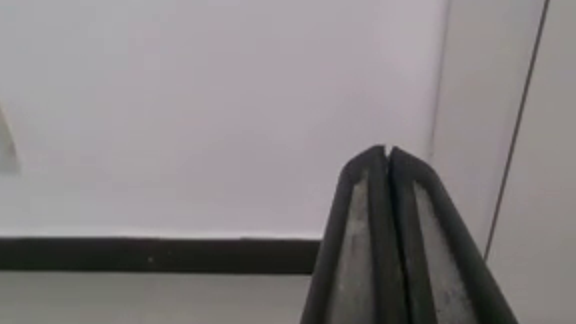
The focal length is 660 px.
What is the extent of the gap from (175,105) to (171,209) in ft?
0.502

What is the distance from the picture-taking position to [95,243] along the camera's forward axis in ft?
2.740

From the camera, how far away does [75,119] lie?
28.75 inches

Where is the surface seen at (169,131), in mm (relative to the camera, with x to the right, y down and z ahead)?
(-131, -34, 734)

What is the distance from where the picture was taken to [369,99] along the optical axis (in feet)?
2.283

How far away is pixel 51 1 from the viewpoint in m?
0.646

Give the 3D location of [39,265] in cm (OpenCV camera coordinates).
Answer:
(-32.3, 13.4, 86.1)

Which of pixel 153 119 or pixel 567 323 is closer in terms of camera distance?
pixel 567 323

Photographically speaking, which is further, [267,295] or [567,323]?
[267,295]

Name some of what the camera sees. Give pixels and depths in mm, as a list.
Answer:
- wall (157,11): 648 mm

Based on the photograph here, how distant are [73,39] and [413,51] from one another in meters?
0.340

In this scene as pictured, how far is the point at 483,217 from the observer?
46.2 cm

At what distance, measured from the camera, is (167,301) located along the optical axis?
82.9 centimetres

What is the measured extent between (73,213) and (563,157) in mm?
600

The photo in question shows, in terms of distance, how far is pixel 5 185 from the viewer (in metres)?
0.795

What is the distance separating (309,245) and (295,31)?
281 millimetres

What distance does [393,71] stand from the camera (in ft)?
2.209

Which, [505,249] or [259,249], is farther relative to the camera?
[259,249]
